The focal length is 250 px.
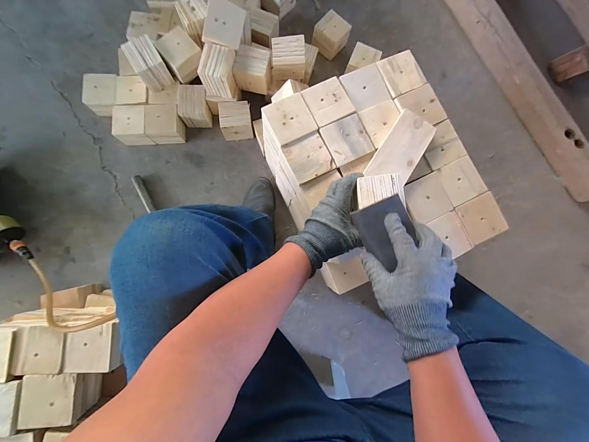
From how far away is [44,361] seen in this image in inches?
18.55

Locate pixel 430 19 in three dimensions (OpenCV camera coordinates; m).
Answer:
(0.516, -0.763, 0.944)

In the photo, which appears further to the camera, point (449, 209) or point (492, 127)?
point (492, 127)

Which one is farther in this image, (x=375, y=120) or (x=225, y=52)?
(x=225, y=52)

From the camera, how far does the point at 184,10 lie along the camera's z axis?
2.306 feet

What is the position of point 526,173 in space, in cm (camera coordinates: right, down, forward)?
(83.4, -17.2, 89.6)

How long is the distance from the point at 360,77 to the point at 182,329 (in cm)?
59.0

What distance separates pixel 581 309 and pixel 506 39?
0.97m

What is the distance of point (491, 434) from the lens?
0.28 metres

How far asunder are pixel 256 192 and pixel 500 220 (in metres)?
0.61

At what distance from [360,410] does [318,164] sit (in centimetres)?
44.7

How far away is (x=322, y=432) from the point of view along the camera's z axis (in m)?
0.31

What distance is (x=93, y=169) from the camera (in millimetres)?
811

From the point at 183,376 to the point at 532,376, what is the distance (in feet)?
1.47

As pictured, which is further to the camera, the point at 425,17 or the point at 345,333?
the point at 425,17

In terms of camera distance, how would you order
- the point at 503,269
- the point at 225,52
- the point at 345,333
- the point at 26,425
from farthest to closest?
the point at 503,269 → the point at 345,333 → the point at 225,52 → the point at 26,425

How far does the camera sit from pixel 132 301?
28.1 centimetres

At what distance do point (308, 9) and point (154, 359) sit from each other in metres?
1.14

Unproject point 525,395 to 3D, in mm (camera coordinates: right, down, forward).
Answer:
(307, 232, 332)

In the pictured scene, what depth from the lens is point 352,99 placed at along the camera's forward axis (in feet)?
1.81

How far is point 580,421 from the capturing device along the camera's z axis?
297 millimetres

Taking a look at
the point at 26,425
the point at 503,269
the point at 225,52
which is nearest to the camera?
the point at 26,425

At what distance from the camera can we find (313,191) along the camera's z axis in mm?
521
